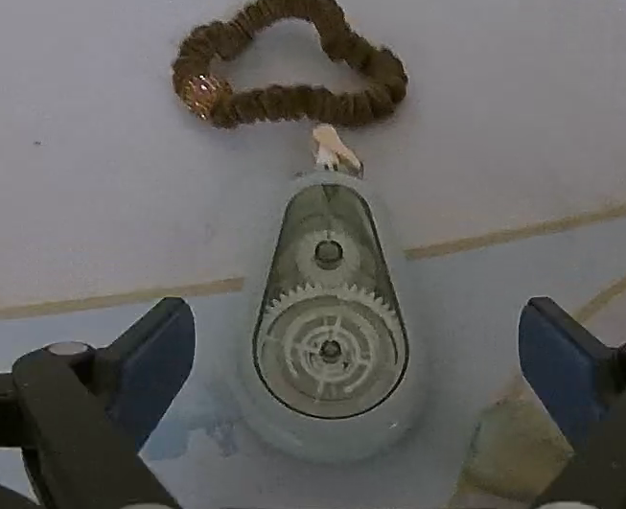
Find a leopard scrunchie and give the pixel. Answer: Leopard scrunchie not found
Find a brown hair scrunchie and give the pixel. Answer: 289,67
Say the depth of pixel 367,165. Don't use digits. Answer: Two hundred thirty-two millimetres
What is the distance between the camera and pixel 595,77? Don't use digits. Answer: Two hundred fifty-six millimetres
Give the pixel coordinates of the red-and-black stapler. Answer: No red-and-black stapler in view
